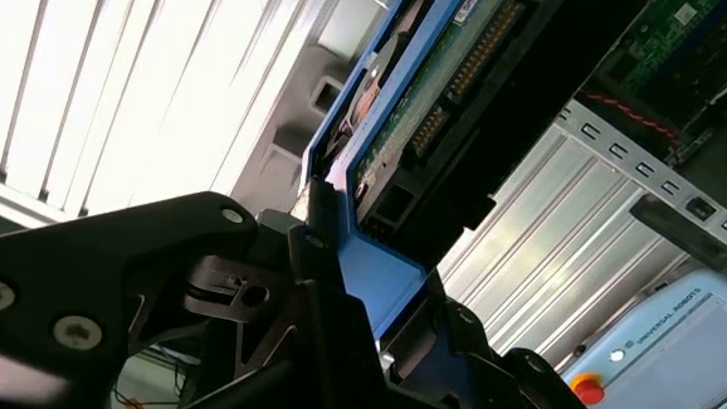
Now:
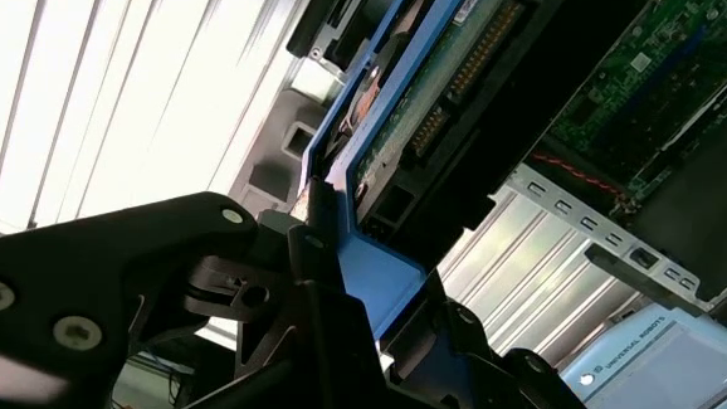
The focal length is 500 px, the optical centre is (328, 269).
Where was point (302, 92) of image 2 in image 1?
[329, 48]
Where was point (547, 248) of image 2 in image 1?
[578, 218]
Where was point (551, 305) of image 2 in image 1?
[580, 278]
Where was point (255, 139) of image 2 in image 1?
[279, 99]
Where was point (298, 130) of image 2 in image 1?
[326, 85]
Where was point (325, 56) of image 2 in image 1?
out of view
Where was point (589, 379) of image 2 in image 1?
[619, 355]
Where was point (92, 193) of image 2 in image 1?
[104, 164]
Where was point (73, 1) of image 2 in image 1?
out of view
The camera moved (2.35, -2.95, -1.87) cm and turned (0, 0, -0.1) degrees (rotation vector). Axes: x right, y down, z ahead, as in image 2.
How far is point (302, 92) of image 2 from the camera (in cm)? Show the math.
Same point in image 1: (329, 48)
Lens distortion: small
Without the rotation = (329, 48) rotated by (0, 0, 0.1) degrees = (329, 48)
Disparity in y = 48 - 92 = -44 px
Pixels from centre = 48 - 269 = -221 px
Depth = (focal length · move down - pixels from centre · move ahead) / disparity = (500 · (-2.95) - (-221) · (-1.87)) / (-44) = (-1475 - 413.27) / (-44) = -1888.27 / (-44) = 42.9 cm
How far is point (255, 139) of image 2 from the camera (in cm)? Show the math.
Same point in image 1: (279, 99)
Lens distortion: small
Without the rotation = (279, 99) rotated by (0, 0, 0.1) degrees = (279, 99)
Disparity in y = 99 - 139 = -40 px
Pixels from centre = 99 - 269 = -170 px
Depth = (focal length · move down - pixels from centre · move ahead) / disparity = (500 · (-2.95) - (-170) · (-1.87)) / (-40) = (-1475 - 317.9) / (-40) = -1792.9 / (-40) = 44.8 cm
